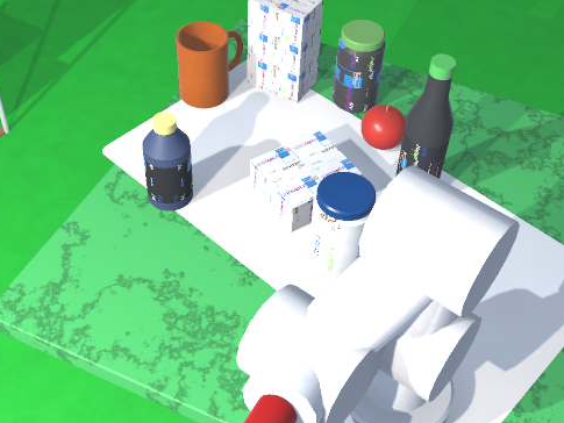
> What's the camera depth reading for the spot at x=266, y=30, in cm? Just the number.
121.9
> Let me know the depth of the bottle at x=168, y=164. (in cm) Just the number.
106.0
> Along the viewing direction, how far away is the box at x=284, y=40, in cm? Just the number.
121.3
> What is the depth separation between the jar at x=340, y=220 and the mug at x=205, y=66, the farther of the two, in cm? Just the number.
21.9
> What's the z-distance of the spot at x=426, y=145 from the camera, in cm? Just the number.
106.2
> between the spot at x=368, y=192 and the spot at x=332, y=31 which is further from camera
spot at x=332, y=31
